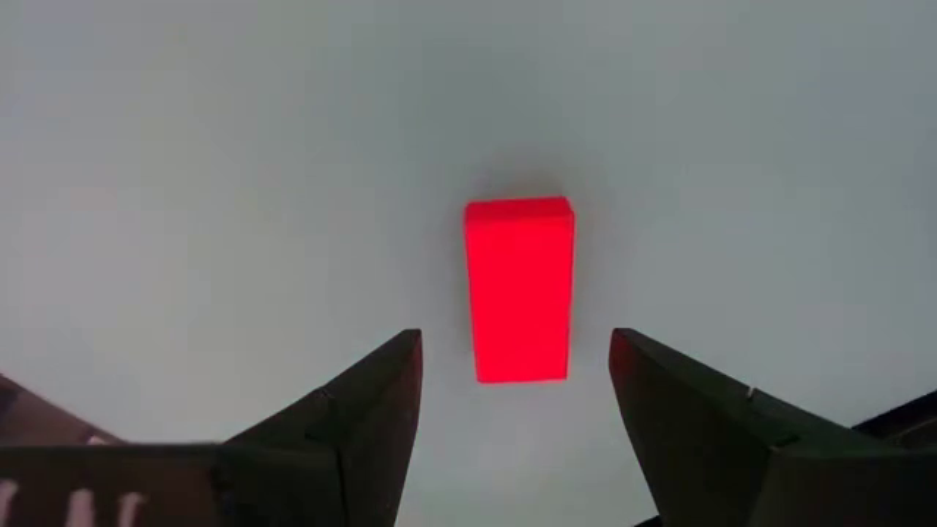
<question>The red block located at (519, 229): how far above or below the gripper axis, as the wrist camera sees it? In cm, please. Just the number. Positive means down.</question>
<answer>-1.9</answer>
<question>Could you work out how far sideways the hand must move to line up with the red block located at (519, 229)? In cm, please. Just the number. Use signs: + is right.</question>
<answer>0.3</answer>
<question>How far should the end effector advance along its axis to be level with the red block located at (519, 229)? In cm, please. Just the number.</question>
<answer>3.0</answer>
